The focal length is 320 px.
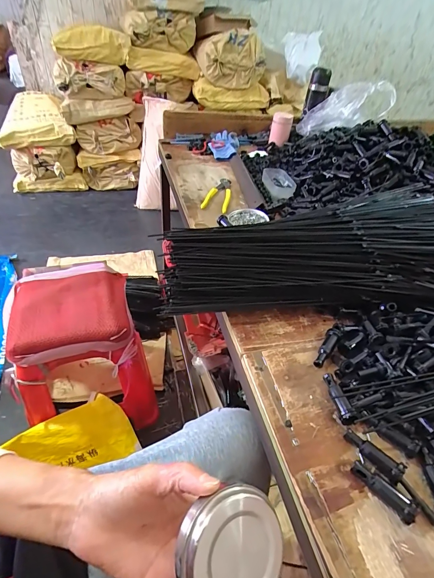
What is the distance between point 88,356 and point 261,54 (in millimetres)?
1814

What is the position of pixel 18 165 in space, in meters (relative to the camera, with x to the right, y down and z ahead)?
(-1.236, -0.771, 2.014)

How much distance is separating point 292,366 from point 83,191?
6.790 ft

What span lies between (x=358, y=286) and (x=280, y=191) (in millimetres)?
390

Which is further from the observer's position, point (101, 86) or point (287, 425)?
point (101, 86)

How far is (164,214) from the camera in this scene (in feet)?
4.11

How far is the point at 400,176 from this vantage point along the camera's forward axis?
750mm

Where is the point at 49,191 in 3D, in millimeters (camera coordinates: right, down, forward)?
(-1082, -632, 2080)

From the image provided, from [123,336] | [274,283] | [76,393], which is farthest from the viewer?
[76,393]

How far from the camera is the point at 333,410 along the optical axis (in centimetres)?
40.7

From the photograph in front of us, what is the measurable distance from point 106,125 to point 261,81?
3.141ft

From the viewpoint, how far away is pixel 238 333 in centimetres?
48.4

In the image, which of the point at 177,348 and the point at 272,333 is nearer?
the point at 272,333

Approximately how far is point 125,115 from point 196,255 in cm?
190.9

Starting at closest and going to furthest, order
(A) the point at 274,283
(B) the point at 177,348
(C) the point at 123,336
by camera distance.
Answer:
(A) the point at 274,283
(C) the point at 123,336
(B) the point at 177,348

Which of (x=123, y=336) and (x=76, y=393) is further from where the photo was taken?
(x=76, y=393)

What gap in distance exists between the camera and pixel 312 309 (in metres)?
0.54

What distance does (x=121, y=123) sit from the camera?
2.01 m

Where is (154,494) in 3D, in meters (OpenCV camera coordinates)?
(-0.048, 0.156, 0.245)

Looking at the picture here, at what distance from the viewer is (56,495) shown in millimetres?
272

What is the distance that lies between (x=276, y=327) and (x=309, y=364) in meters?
0.07

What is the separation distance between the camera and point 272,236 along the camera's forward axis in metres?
0.51

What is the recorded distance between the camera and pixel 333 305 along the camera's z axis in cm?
51.8
